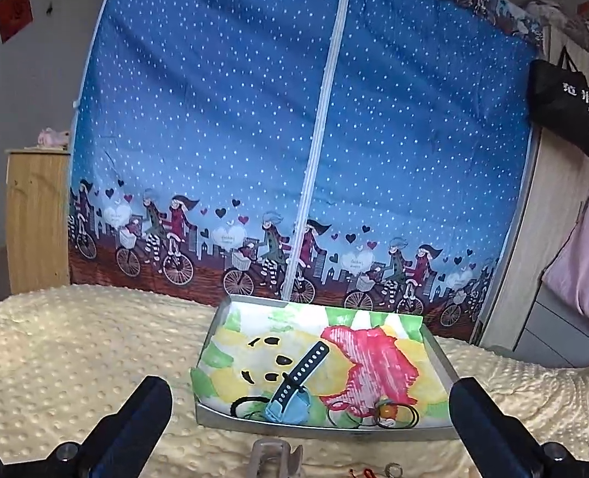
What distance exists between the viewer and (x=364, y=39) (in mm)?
868

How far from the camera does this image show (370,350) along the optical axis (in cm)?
51.2

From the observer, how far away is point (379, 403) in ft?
1.284

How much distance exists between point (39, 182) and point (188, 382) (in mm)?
1232

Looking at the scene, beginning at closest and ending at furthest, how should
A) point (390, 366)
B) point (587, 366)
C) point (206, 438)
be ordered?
point (206, 438)
point (390, 366)
point (587, 366)

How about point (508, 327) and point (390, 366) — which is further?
point (508, 327)

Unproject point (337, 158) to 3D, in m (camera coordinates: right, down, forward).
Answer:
(0.120, -0.233, 0.947)

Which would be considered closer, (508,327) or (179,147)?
(179,147)

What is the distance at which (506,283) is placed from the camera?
1158mm

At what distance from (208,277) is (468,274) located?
0.851 m

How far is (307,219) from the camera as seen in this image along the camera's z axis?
96.9 centimetres

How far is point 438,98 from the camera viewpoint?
909 millimetres

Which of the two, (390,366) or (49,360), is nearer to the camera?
(49,360)

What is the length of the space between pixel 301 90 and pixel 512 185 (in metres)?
0.770

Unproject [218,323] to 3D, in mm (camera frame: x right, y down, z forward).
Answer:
(-114, 125, 485)

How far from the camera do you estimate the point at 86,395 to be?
11.70 inches

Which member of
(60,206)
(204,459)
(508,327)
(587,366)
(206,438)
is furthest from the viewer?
(508,327)

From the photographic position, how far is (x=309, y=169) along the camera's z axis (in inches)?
37.35

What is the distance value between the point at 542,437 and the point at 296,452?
39.2 centimetres

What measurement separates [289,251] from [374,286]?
0.934 feet

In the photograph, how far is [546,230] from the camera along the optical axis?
1.107 meters

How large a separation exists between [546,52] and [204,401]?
1.573 m

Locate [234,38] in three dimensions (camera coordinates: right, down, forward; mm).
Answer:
(-183, -605, 870)
